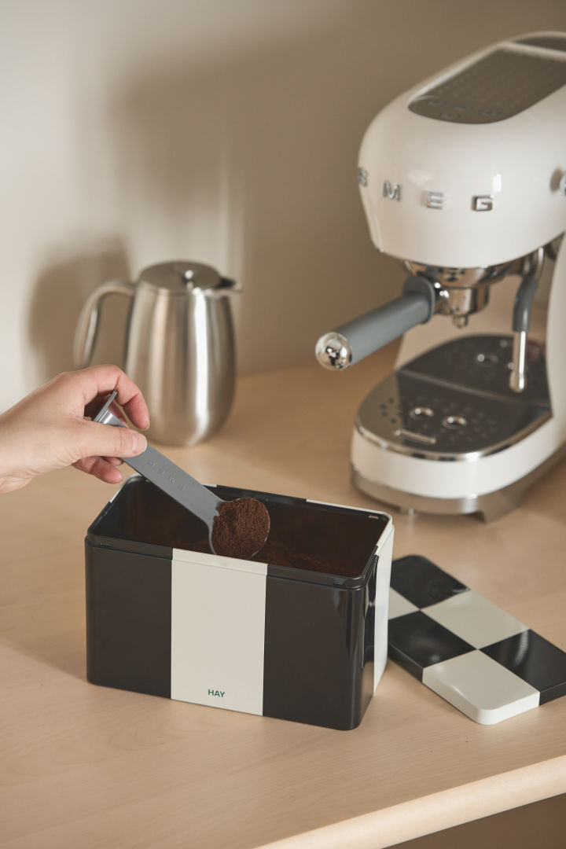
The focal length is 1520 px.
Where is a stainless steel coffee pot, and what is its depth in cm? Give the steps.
Position in the image: (173, 347)
Edges: (149, 266), (202, 438)
Size in pixels = sqrt((202 - 149)^2 + (438 - 266)^2) = 180 px
Physical size ≈ 15.8 cm
Depth = focal length * physical size / size in pixels = 1520 * 15.8 / 180 = 133.4 cm
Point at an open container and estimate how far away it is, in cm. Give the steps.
Position in the image: (241, 608)
Edges: (88, 585), (386, 626)
Size in pixels = sqrt((386 - 88)^2 + (626 - 585)^2) = 301 px
Physical size ≈ 20.7 cm
Depth = focal length * physical size / size in pixels = 1520 * 20.7 / 301 = 104.5 cm
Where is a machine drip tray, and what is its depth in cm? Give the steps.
Position in the image: (457, 402)
Edges: (356, 422), (545, 383)
Size in pixels = sqrt((545 - 356)^2 + (422 - 383)^2) = 193 px
Physical size ≈ 16.8 cm
Depth = focal length * physical size / size in pixels = 1520 * 16.8 / 193 = 132.3 cm
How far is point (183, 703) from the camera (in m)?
1.073
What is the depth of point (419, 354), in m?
1.407
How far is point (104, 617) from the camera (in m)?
1.060
